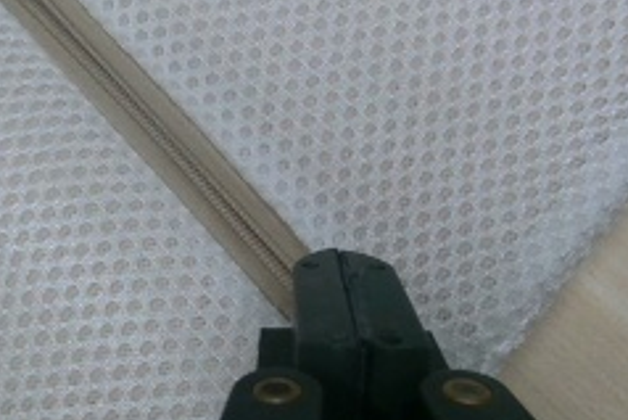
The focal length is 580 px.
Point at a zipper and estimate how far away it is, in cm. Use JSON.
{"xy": [127, 96], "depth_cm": 12.5}
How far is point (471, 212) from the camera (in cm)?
11.3
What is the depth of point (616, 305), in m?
0.109
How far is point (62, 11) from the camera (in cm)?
13.1
